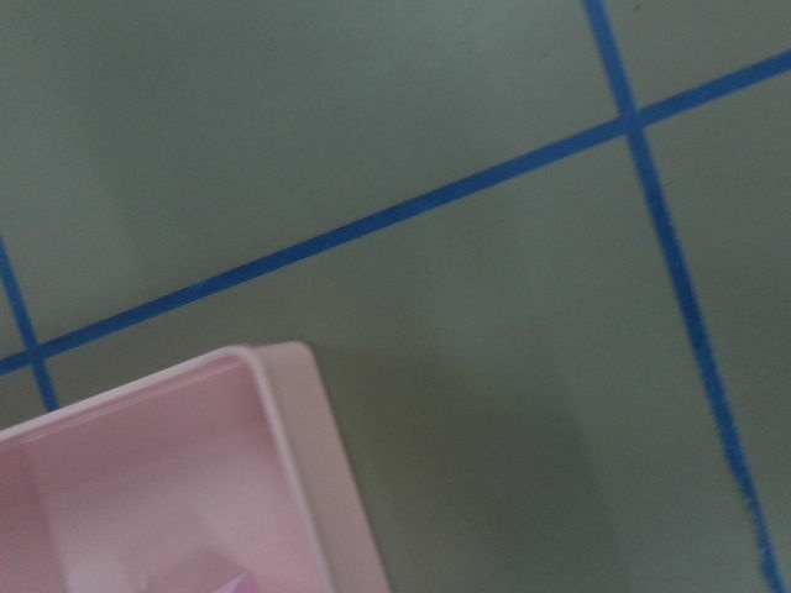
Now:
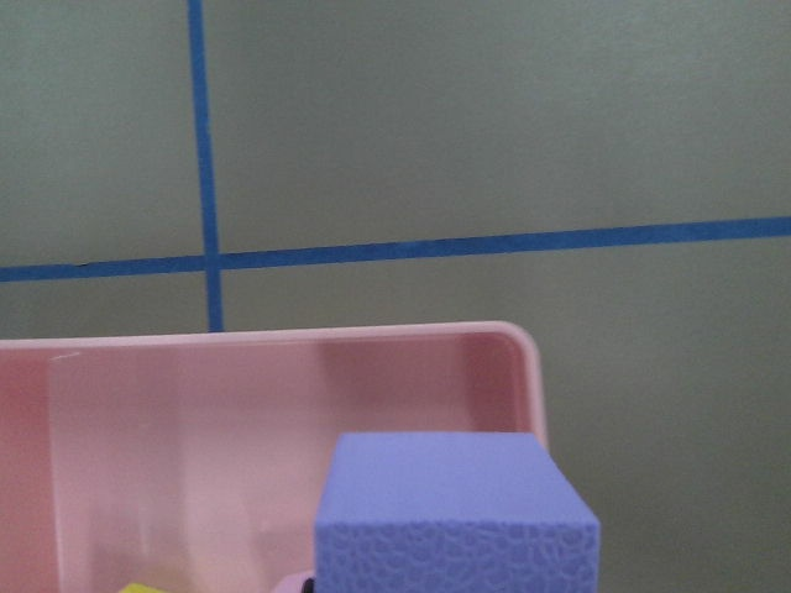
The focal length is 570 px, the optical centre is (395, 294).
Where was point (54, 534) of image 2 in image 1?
out of view
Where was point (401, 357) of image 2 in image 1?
hidden
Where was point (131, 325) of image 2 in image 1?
out of view
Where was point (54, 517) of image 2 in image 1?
out of view
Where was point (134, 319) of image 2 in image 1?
out of view
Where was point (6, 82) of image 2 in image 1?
out of view
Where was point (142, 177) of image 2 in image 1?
out of view
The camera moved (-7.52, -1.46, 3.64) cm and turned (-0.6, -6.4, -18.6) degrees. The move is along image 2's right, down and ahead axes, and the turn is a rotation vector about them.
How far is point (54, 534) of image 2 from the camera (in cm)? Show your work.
Match in image 1: out of view, so can't triangulate
Depth by eye: about 36.6 cm
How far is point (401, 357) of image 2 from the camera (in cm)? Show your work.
Match in image 1: hidden, so can't triangulate
Depth by eye: about 32.1 cm
